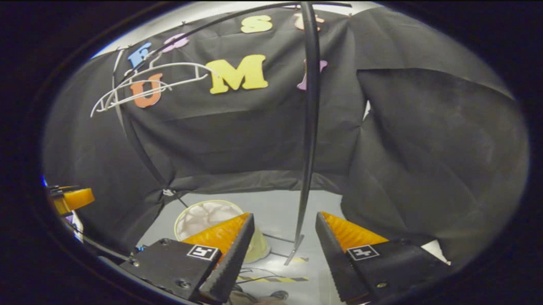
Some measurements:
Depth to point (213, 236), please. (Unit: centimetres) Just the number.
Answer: 10.7
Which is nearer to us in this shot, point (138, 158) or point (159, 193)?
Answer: point (138, 158)
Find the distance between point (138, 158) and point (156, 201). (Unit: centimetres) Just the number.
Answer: 41.7
